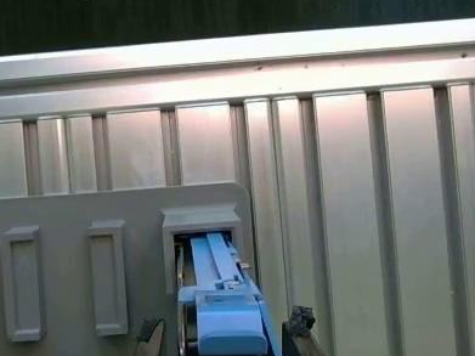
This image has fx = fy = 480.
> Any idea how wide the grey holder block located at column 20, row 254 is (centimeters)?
Looks like 2.1 cm.
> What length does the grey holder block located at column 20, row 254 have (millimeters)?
Roughly 60 mm at its longest.
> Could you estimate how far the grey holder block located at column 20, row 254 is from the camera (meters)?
Its depth is about 0.256 m.
